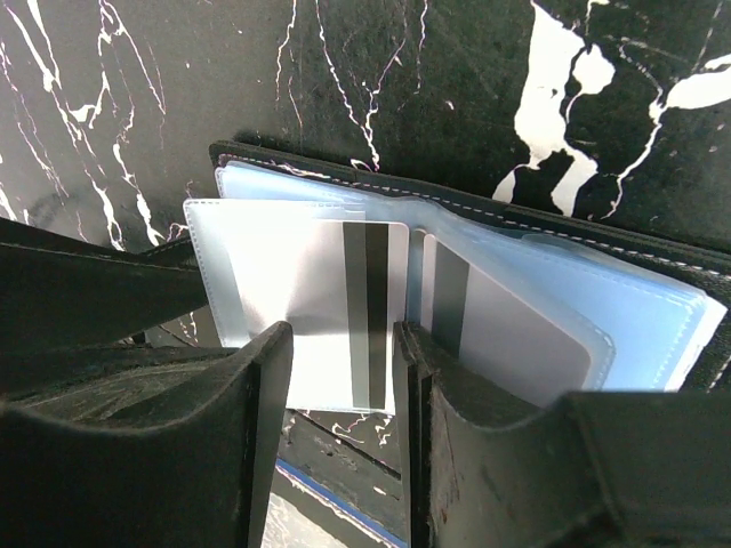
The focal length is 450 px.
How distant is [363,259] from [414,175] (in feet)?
0.096

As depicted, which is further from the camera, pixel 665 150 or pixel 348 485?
pixel 348 485

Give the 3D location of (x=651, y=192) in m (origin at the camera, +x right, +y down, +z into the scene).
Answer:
(0.060, -0.018, 0.094)

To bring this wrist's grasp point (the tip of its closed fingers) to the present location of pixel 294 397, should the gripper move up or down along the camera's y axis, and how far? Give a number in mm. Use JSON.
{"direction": "down", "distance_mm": 32}

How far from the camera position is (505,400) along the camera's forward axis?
80mm

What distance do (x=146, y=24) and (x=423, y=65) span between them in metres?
0.100

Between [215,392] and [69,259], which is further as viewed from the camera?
[69,259]

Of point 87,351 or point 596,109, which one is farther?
point 87,351

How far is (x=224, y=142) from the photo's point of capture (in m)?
0.155

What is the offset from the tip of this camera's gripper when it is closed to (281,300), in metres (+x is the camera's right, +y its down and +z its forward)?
(-0.021, -0.009, 0.005)

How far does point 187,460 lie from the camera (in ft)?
0.194

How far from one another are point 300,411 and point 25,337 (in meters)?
0.129

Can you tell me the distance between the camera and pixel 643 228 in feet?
0.323

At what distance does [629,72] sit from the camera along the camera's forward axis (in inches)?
3.34

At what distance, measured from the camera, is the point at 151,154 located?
0.183 m

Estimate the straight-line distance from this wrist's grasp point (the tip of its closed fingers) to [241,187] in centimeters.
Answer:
5.8

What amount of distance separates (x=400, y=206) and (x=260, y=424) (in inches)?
2.60

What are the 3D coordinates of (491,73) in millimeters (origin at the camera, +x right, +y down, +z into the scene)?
(28, -45, 98)

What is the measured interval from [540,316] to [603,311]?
0.014 meters

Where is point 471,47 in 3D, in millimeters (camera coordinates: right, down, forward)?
(23, -50, 97)

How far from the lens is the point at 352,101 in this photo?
0.394ft

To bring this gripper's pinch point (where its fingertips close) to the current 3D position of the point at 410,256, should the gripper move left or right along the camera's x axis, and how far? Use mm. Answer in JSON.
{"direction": "right", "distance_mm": 21}

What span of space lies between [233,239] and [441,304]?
0.067 meters

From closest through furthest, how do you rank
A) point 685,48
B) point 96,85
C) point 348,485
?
point 685,48 → point 96,85 → point 348,485

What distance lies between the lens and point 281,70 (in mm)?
127

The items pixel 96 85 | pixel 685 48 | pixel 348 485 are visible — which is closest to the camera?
pixel 685 48

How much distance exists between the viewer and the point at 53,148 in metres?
0.227
